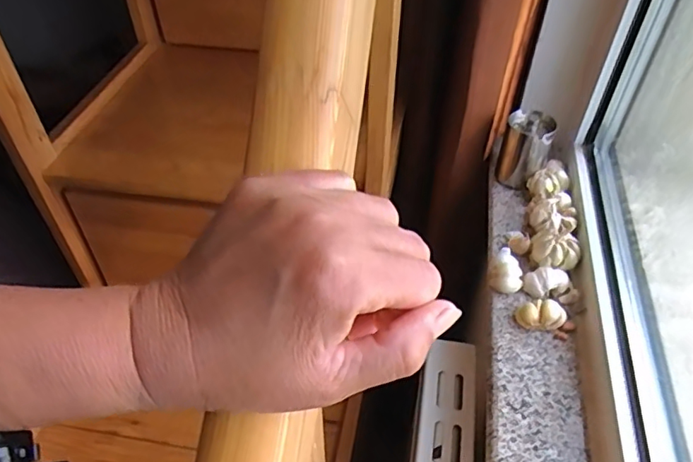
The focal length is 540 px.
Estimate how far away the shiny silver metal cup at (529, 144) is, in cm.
71.3
